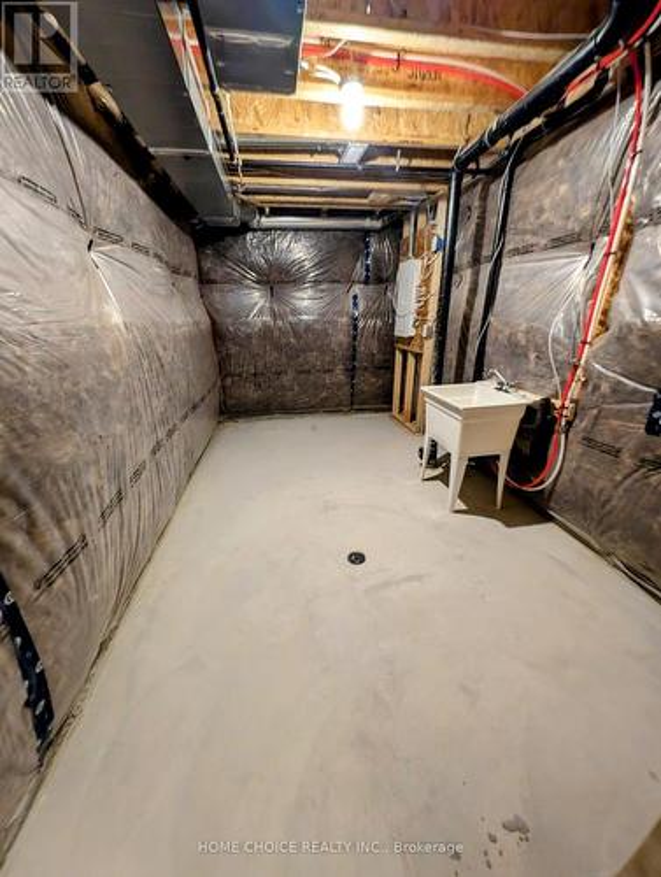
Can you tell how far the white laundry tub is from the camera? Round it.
2.8 m.

